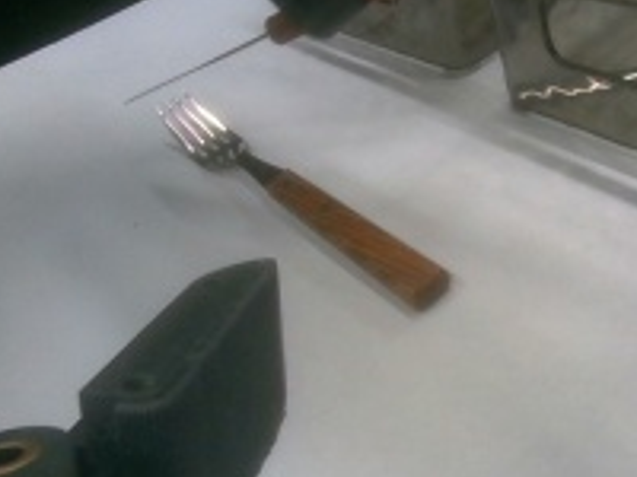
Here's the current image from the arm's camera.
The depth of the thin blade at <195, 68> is 42.9 cm.
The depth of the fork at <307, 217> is 27.4 cm.
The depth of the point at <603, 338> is 19.6 cm.
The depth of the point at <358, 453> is 20.0 cm.
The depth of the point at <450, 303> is 22.8 cm.
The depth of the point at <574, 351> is 19.6 cm.
